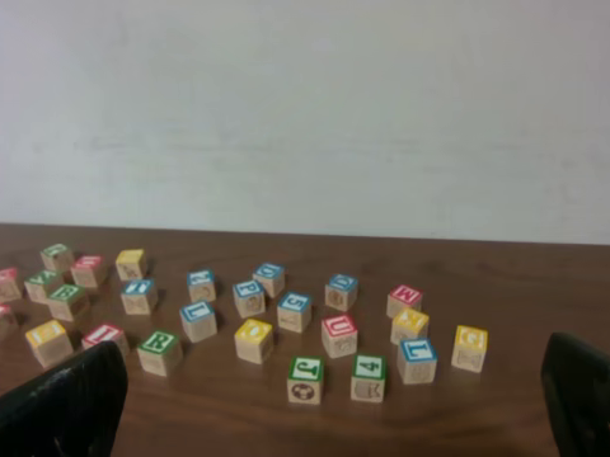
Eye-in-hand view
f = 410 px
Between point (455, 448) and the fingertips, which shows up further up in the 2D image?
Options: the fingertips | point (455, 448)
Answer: the fingertips
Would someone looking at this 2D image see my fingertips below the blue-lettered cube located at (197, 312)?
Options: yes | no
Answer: yes
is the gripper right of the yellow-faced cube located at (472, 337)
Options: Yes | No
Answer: No
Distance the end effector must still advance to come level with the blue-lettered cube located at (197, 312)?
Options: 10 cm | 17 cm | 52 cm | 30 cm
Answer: 30 cm
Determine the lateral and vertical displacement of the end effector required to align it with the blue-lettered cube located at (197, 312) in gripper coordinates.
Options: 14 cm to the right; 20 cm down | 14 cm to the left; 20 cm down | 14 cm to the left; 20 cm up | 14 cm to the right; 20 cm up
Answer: 14 cm to the left; 20 cm down
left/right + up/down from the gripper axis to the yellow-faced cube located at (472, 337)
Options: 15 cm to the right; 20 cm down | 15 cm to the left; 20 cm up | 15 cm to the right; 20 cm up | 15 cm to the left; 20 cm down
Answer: 15 cm to the right; 20 cm down
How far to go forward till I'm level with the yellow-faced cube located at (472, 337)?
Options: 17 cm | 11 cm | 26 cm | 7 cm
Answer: 26 cm
